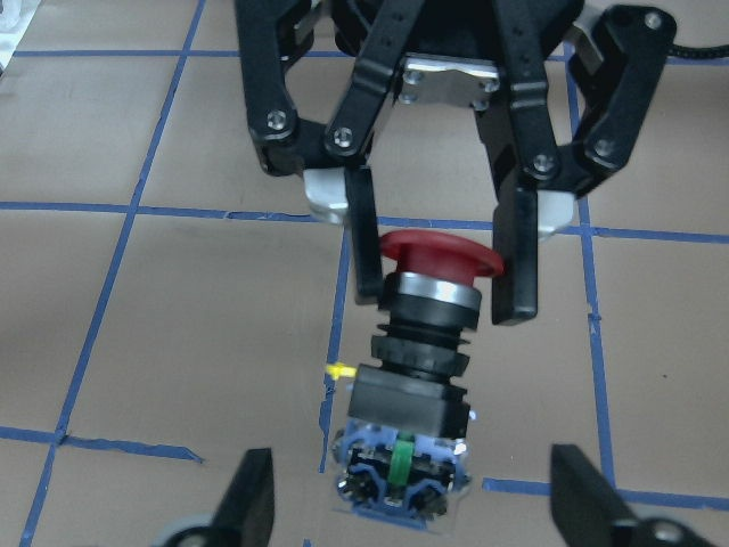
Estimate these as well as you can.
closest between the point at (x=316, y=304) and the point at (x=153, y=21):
the point at (x=316, y=304)
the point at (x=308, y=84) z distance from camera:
0.64 meters
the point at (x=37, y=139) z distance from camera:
0.63 meters
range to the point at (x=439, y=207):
0.56 meters
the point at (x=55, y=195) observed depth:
0.60 meters
